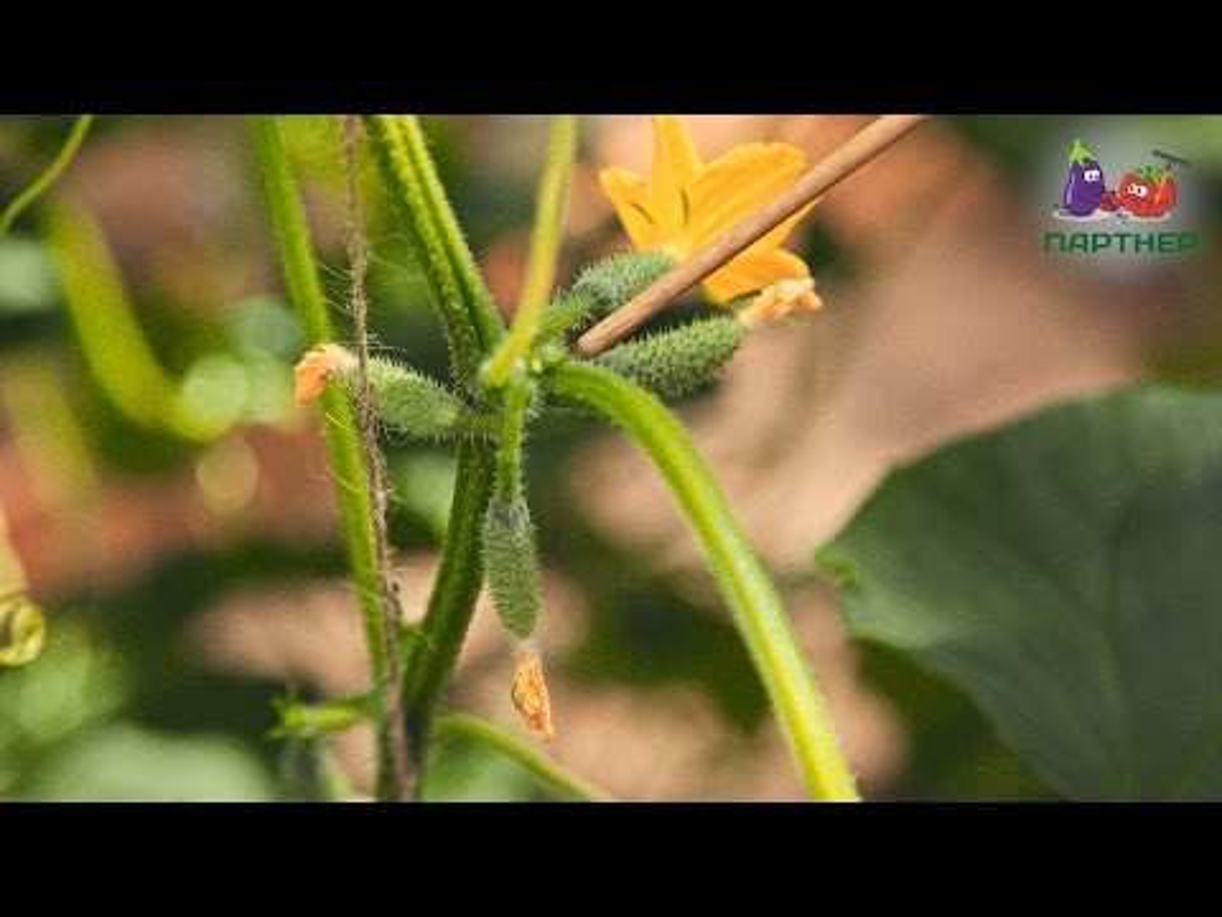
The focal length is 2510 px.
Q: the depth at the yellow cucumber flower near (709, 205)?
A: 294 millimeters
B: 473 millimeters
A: B
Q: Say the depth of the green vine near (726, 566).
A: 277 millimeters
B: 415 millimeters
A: B
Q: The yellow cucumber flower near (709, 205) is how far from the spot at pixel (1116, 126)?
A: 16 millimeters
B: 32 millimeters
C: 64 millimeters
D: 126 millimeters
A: D
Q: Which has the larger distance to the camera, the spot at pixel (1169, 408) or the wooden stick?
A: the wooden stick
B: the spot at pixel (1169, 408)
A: B
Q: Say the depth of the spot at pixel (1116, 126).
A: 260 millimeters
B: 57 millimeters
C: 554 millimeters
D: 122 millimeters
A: C
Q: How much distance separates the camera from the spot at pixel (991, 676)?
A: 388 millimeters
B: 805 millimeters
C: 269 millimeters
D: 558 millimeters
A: D
